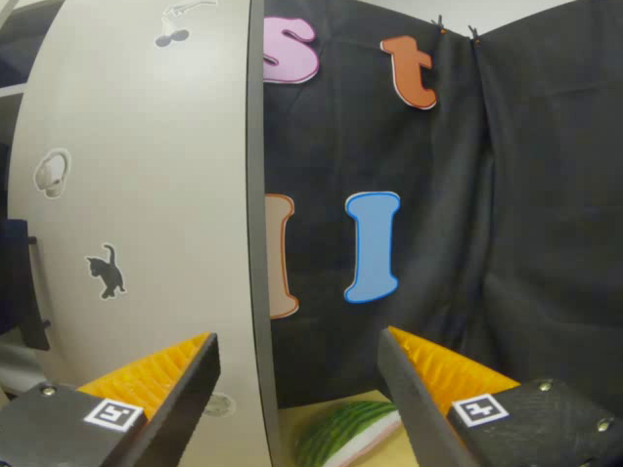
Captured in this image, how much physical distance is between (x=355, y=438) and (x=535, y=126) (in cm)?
97.8

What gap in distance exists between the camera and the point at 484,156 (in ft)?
2.711

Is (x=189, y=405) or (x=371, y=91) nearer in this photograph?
(x=189, y=405)

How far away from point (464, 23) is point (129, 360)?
1653 mm

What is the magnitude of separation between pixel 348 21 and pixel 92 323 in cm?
97.1

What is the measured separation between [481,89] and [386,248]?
0.704 metres

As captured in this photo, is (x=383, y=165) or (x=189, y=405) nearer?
(x=189, y=405)

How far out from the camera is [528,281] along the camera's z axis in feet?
2.360

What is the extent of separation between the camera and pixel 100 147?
0.233 meters

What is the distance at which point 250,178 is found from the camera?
281 millimetres

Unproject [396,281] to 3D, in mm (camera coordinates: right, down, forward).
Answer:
(220, 145, 781)

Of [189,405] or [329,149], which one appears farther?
[329,149]

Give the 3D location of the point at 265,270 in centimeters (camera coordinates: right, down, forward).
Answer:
(-4.3, 4.0, 29.0)

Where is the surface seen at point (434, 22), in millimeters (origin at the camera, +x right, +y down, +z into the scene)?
(473, -858, 834)

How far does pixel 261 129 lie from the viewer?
281mm

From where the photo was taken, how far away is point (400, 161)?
2.475 feet

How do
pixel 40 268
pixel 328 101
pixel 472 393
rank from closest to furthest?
pixel 472 393 → pixel 40 268 → pixel 328 101

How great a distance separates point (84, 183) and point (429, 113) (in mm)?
841

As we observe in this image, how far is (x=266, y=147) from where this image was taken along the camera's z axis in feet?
2.111

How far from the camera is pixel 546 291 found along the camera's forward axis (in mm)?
665

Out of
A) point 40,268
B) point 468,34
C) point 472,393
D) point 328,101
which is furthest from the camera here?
point 468,34

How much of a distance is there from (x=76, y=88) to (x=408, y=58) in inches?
33.77

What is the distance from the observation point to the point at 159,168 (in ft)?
0.835
